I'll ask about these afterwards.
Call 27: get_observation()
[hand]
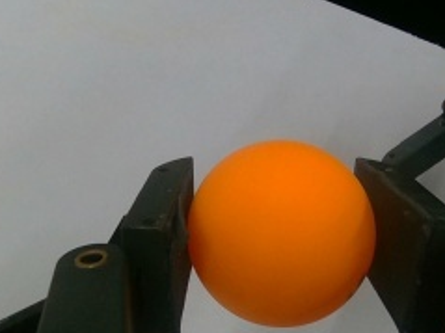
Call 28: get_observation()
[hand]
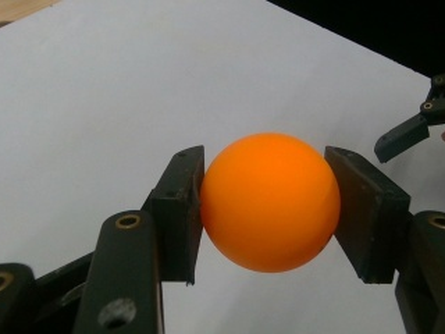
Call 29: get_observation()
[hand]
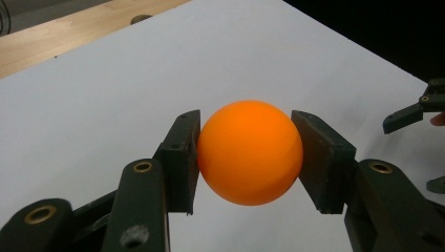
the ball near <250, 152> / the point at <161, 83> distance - 9 in.
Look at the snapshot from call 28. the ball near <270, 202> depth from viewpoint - 3 in.
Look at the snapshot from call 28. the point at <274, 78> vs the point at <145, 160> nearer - The point at <145, 160>.
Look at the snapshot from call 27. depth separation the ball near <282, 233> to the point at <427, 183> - 7 in.
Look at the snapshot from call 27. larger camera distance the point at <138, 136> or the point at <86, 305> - The point at <138, 136>.
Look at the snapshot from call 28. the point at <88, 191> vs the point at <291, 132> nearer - The point at <88, 191>.
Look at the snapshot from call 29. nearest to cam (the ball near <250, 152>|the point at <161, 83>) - The ball near <250, 152>.
